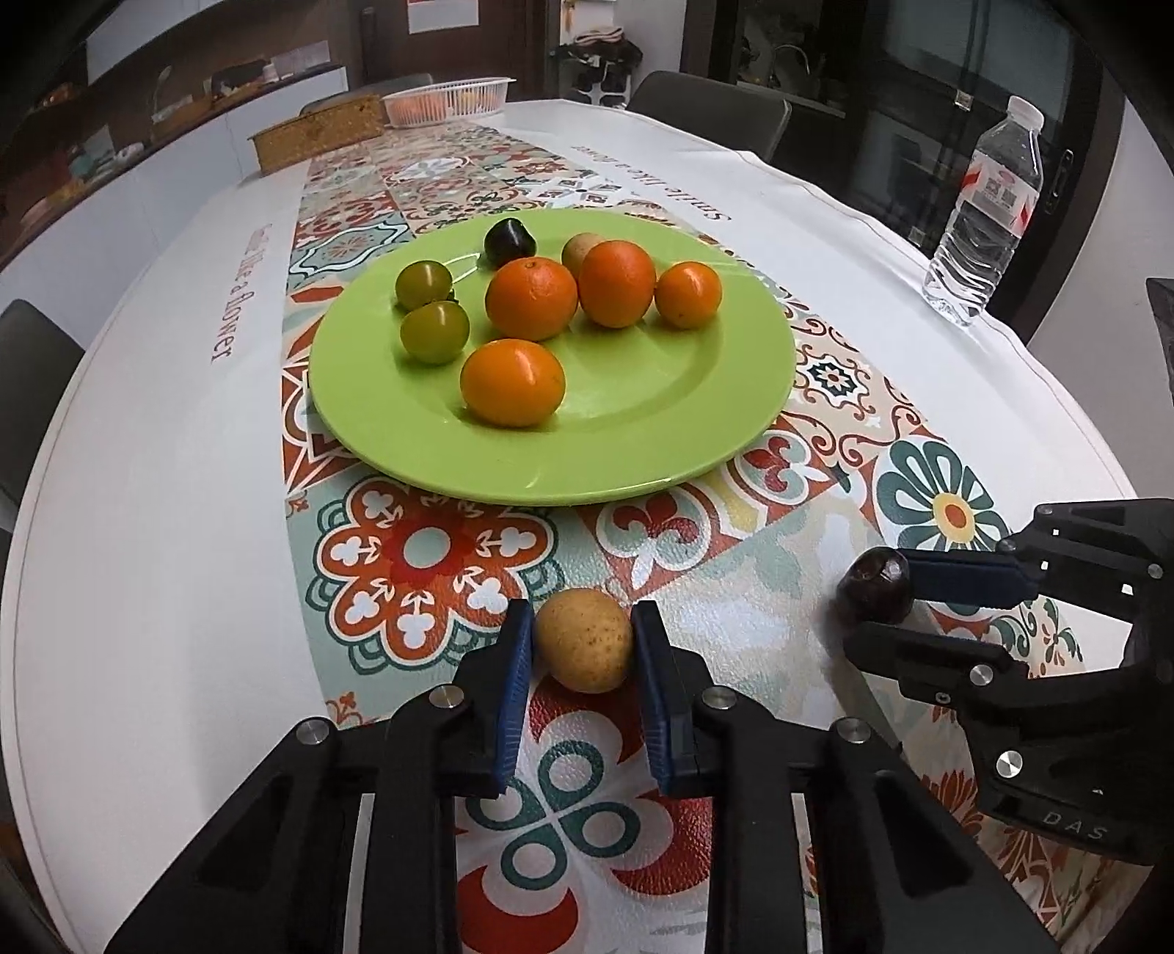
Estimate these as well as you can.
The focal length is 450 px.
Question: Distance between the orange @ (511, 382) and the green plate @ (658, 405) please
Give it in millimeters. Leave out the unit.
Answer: 57

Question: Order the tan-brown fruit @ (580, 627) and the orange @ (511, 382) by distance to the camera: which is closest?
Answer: tan-brown fruit

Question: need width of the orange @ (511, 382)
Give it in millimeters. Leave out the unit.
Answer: 36

